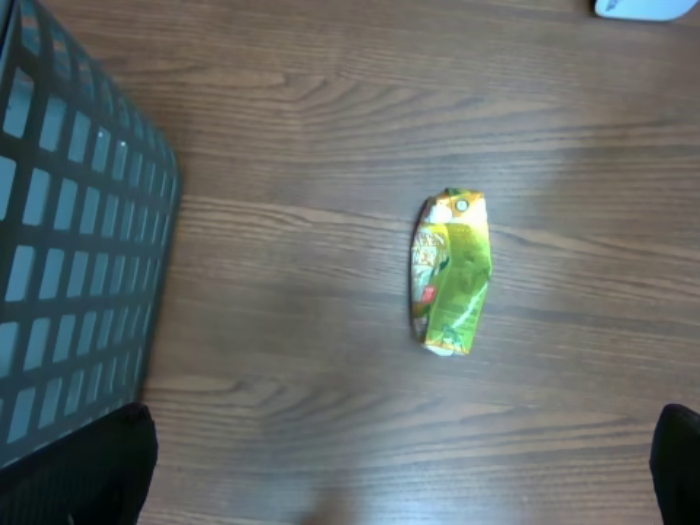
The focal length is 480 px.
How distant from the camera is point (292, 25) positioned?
1.480 feet

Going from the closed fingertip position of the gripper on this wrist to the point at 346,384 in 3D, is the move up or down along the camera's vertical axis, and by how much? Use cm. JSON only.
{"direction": "down", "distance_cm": 7.6}

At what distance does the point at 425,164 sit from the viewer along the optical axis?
0.436 m

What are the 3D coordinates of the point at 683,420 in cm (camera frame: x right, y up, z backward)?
(5.8, -2.8, -7.7)

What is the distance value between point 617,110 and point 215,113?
37.8 centimetres

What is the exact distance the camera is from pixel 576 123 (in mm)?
427

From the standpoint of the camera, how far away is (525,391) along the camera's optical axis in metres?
0.419

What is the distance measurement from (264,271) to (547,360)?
27.2 centimetres

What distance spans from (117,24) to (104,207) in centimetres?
25.9

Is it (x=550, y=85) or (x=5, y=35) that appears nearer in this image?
(x=5, y=35)

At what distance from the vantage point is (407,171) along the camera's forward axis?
1.432ft

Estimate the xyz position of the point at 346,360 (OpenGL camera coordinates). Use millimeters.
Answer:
(-2, -89, -432)

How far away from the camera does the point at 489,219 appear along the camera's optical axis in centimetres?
42.9

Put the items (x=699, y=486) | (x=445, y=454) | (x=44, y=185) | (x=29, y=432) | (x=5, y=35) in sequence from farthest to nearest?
(x=445, y=454)
(x=29, y=432)
(x=44, y=185)
(x=5, y=35)
(x=699, y=486)

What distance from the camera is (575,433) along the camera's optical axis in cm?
41.4

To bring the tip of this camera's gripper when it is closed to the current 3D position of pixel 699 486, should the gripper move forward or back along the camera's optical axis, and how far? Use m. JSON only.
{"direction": "back", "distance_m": 0.025}

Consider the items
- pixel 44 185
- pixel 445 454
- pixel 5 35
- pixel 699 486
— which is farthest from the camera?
pixel 445 454

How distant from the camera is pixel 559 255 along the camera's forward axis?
42.2 cm

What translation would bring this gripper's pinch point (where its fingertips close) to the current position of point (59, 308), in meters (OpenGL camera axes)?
(-0.166, 0.009, -0.179)

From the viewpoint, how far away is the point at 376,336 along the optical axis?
0.431m

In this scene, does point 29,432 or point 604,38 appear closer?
point 29,432

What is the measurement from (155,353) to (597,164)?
44.4cm

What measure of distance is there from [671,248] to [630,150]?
3.92 inches

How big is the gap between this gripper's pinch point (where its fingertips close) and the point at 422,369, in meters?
0.343

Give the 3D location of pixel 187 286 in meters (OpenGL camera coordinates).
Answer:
(-0.146, -0.022, -0.446)

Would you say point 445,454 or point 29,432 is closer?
point 29,432

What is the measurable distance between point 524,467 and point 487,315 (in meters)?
0.142
